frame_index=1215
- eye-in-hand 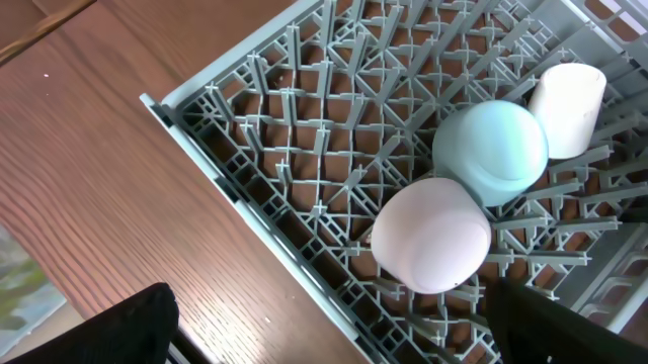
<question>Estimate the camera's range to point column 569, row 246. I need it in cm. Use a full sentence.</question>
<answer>Seen from the camera, point column 569, row 246 lies at a depth of 41 centimeters.</answer>
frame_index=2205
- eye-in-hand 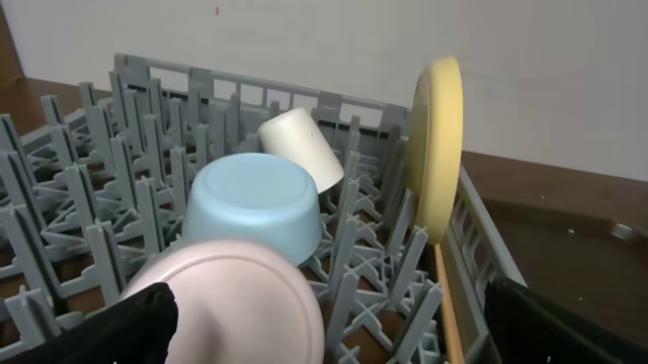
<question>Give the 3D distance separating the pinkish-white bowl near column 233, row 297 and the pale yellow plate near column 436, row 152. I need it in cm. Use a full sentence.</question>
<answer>Going straight from the pinkish-white bowl near column 233, row 297 to the pale yellow plate near column 436, row 152 covers 18 centimeters.</answer>
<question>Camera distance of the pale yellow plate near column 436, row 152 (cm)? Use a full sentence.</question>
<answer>The camera is separated from the pale yellow plate near column 436, row 152 by 25 centimeters.</answer>
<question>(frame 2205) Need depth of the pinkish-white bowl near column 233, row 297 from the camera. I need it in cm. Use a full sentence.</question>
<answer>The estimated depth of the pinkish-white bowl near column 233, row 297 from the camera is 15 centimeters.</answer>
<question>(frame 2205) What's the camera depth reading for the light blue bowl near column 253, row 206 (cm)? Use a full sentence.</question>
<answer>The depth of the light blue bowl near column 253, row 206 is 24 centimeters.</answer>
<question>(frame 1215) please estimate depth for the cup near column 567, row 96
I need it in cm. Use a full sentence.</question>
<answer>Seen from the camera, the cup near column 567, row 96 lies at a depth of 34 centimeters.</answer>
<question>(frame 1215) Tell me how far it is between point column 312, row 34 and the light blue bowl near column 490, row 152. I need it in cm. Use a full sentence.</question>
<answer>The real-world distance between point column 312, row 34 and the light blue bowl near column 490, row 152 is approximately 27 centimeters.</answer>
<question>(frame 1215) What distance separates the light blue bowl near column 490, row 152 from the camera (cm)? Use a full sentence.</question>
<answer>The light blue bowl near column 490, row 152 lies at roughly 33 centimeters from the camera.</answer>
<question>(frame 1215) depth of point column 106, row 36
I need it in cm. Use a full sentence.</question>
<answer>From the lens, point column 106, row 36 is about 43 centimeters away.</answer>
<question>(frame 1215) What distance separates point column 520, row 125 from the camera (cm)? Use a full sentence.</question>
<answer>Measured from the camera, point column 520, row 125 is 34 centimeters away.</answer>
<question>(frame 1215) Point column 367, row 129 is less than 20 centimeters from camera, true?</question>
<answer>No</answer>
